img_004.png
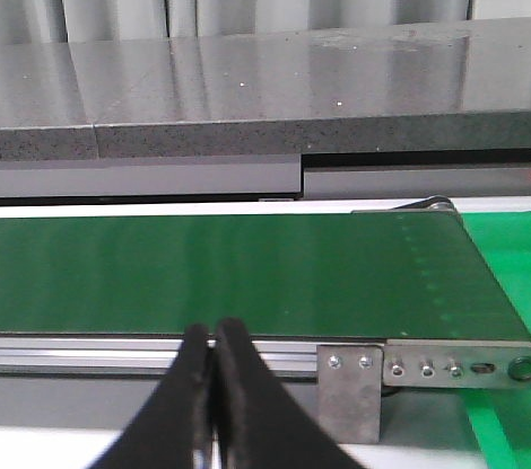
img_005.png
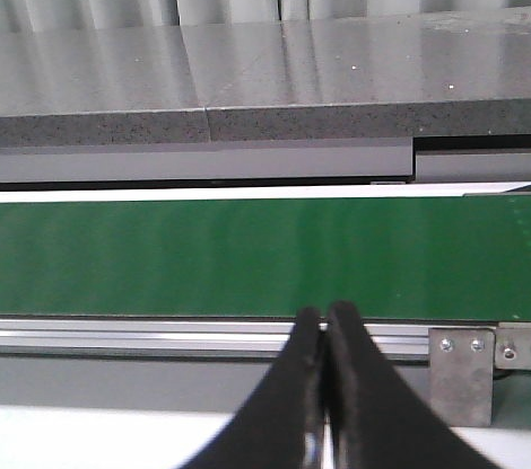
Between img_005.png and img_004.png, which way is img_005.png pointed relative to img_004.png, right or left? left
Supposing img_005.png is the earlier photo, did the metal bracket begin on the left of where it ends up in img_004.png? no
